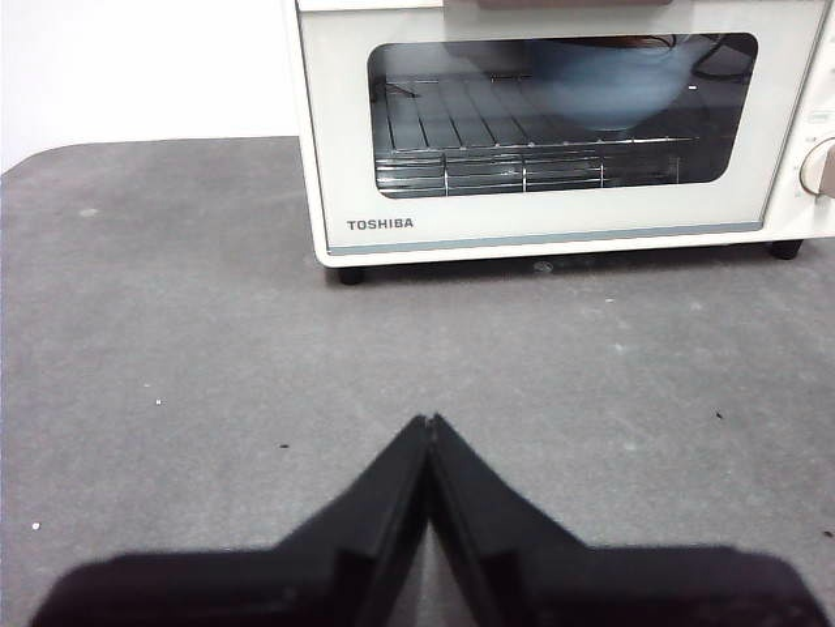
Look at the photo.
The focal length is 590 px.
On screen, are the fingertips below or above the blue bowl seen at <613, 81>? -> below
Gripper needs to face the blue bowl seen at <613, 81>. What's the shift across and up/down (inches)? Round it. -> right by 4, up by 3
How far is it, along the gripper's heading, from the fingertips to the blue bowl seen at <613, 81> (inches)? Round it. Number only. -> 10
